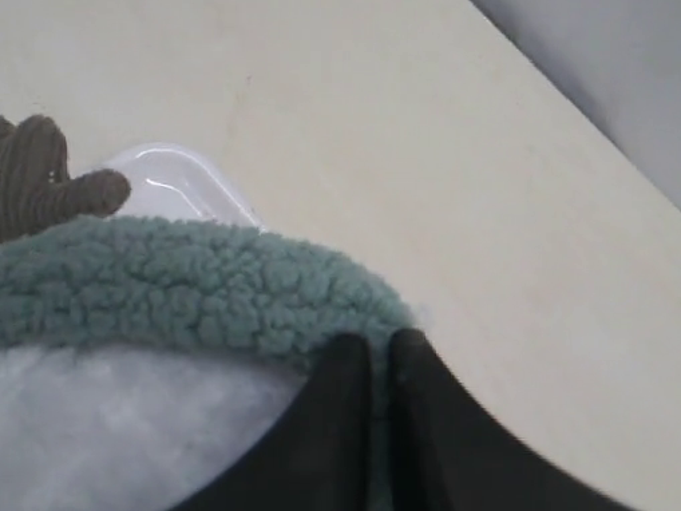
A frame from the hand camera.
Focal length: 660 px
range to the point at (323, 233) ... 33.3 cm
measured distance the point at (280, 479) to the point at (517, 236) ... 30.4 cm
proximity winner the point at (280, 479) vs the point at (630, 62) ... The point at (280, 479)
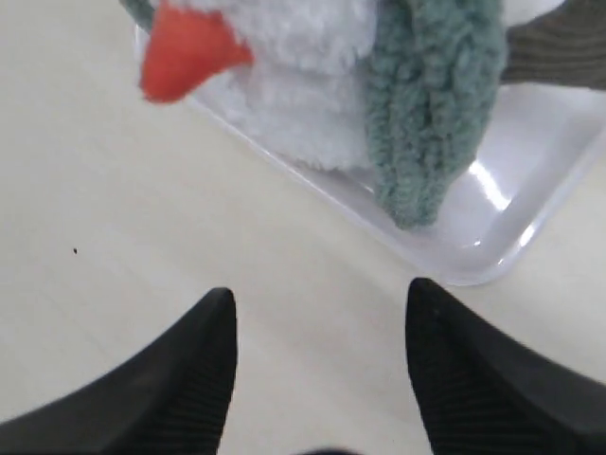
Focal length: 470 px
range to the point at (28, 263) ... 33.5 cm
measured distance the point at (357, 248) to the point at (28, 263) ... 23.5 cm
proximity winner the point at (117, 267) vs the point at (357, 248) ... The point at (357, 248)
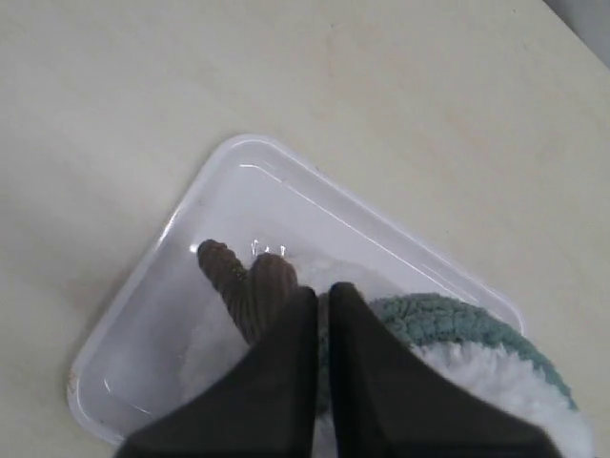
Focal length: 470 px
range to the point at (472, 272) ... 35.3 cm
measured distance the point at (559, 246) to the point at (378, 207) ... 16.6 cm
